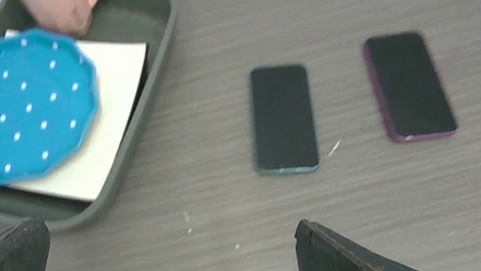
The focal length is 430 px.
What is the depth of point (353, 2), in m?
0.559
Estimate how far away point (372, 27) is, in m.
0.540
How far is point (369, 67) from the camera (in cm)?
51.8
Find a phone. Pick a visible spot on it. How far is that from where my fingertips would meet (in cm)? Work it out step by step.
Where the fingertips would meet: pixel (171, 227), depth ≈ 14.9 cm
Phone: pixel (413, 104), depth ≈ 48.3 cm
Forward = object depth - fingertip depth = 48.3 - 14.9 = 33.4 cm
Right of the fingertips ≈ 26.8 cm
Down from the fingertips ≈ -9.8 cm
Distance = √(forward² + right² + down²) = √(33.4² + 26.8² + (-9.8)²) = 43.9 cm
